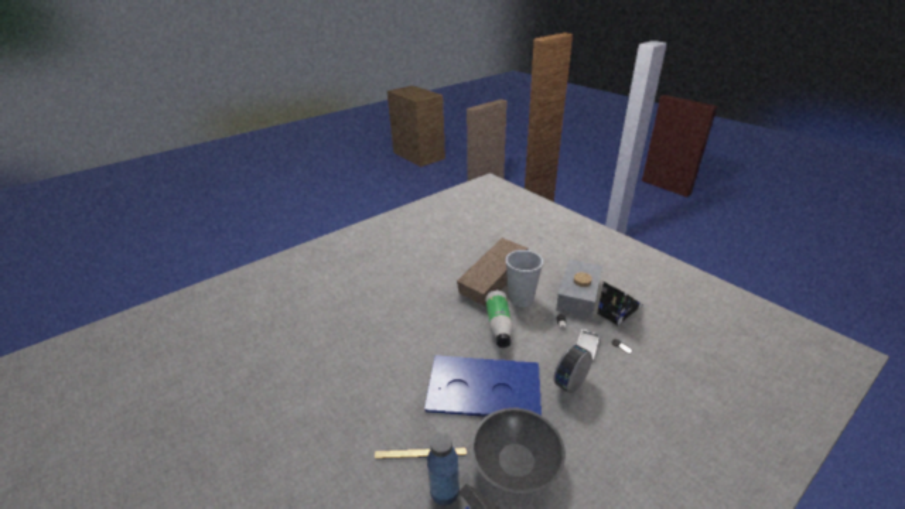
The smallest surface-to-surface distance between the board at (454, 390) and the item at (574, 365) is 28 mm.
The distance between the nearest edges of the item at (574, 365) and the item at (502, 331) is 118 mm.
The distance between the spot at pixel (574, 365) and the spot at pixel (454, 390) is 225 mm.
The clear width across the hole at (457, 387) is 43 mm.
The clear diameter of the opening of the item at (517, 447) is 137 mm.
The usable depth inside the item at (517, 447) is 34 mm.
